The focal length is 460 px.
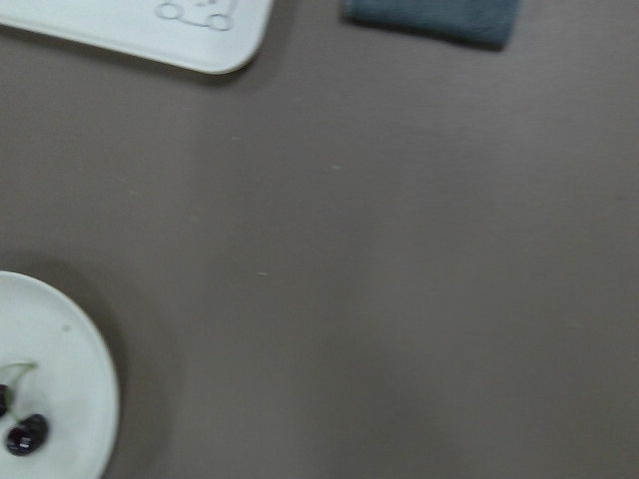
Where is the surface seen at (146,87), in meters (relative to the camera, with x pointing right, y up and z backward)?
(-0.127, 0.110, -0.336)

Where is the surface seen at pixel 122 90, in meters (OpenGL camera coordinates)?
(-0.145, 0.108, -0.337)

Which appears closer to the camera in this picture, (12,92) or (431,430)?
(431,430)

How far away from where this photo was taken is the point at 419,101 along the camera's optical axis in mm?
321

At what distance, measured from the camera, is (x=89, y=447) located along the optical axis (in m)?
0.330

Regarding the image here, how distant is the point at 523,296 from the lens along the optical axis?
31.3 cm

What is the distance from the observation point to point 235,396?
0.328 m

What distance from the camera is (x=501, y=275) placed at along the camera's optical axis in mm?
314

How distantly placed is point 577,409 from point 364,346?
0.485 feet

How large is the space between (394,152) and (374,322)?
0.120 metres

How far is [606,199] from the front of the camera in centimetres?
30.9

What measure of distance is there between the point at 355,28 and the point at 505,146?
0.133 meters

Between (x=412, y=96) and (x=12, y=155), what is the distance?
0.975ft

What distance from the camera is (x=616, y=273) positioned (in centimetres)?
30.8

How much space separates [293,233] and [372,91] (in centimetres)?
11.4

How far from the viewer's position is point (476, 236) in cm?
31.6

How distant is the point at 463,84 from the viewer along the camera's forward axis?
31.9cm

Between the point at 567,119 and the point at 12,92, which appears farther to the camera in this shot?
the point at 12,92

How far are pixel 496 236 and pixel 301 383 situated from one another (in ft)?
0.557

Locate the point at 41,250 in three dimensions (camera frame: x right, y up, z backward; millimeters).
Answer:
(-206, -10, -340)
